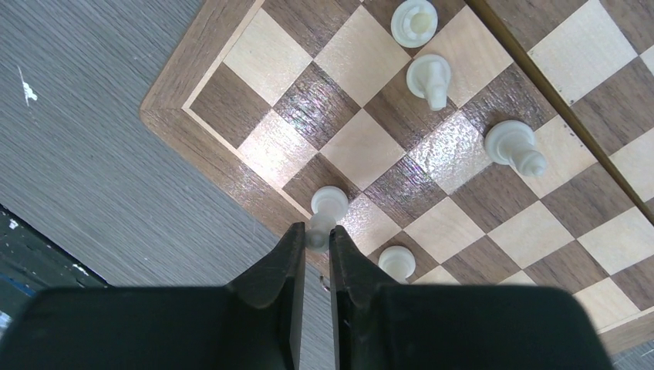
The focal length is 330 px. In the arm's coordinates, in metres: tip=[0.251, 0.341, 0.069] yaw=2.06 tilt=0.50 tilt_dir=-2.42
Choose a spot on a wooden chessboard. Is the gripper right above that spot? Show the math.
Wooden chessboard: pixel (280, 103)
Spot straight below the gripper: (321, 210)
Error right in the image ≈ -0.021 m
Error up in the image ≈ 0.051 m
Image right, in the arm's axes = (cos(yaw), sin(yaw)) = (cos(2.06), sin(2.06)) = (-0.470, 0.883)
Image up, in the arm's axes = (-sin(yaw), cos(yaw)) = (-0.883, -0.470)
Move = error right × image right + error up × image up = -0.021 × (-0.470, 0.883) + 0.051 × (-0.883, -0.470) = (-0.035, -0.043) m
New position = tip + move = (0.251, 0.341) + (-0.035, -0.043) = (0.216, 0.298) m
Distance to move = √((-0.035)² + (-0.043)²) = 0.055 m
Lined up (within 0.02 m)? 0.055 ≥ 0.02, so no
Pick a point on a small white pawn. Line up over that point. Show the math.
Small white pawn: pixel (510, 142)
Spot straight below the gripper: (321, 210)
Error right in the image ≈ 0.080 m
Error up in the image ≈ 0.038 m
Image right, in the arm's axes = (cos(yaw), sin(yaw)) = (cos(2.06), sin(2.06)) = (-0.470, 0.883)
Image up, in the arm's axes = (-sin(yaw), cos(yaw)) = (-0.883, -0.470)
Move = error right × image right + error up × image up = 0.080 × (-0.470, 0.883) + 0.038 × (-0.883, -0.470) = (-0.071, 0.053) m
New position = tip + move = (0.251, 0.341) + (-0.071, 0.053) = (0.180, 0.394) m
Distance to move = √((-0.071)² + 0.053²) = 0.089 m
Lined up before the move (within 0.02 m)? 0.089 ≥ 0.02, so no
